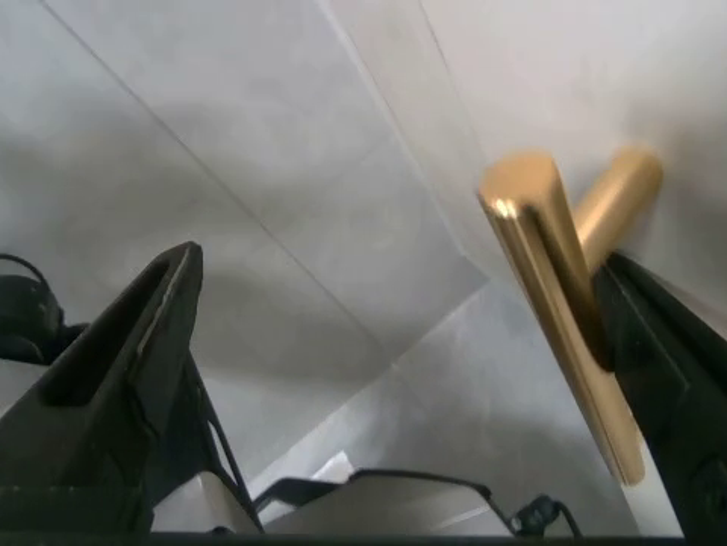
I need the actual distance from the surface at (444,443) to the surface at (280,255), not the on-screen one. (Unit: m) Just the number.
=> 0.410
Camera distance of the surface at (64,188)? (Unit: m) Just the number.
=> 0.515
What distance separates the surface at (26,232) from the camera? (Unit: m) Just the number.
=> 0.528
